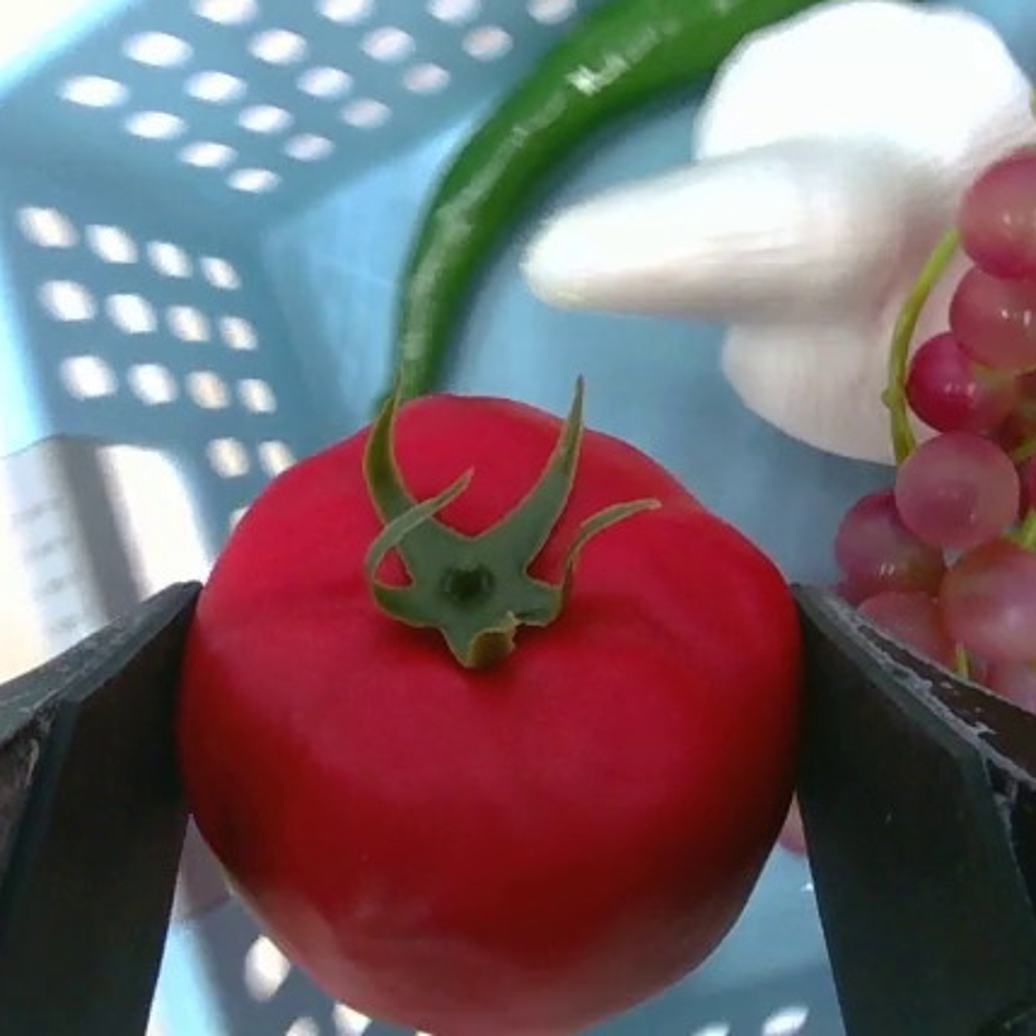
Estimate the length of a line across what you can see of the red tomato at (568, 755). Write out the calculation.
Real size: about 6.9 cm
Edge pixels: (197, 616), (776, 833)
Size in the image = sqrt((776 - 197)^2 + (833 - 616)^2) = 618 px
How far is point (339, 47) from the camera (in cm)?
20.1
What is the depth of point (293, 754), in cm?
10.5
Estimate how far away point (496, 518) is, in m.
0.12
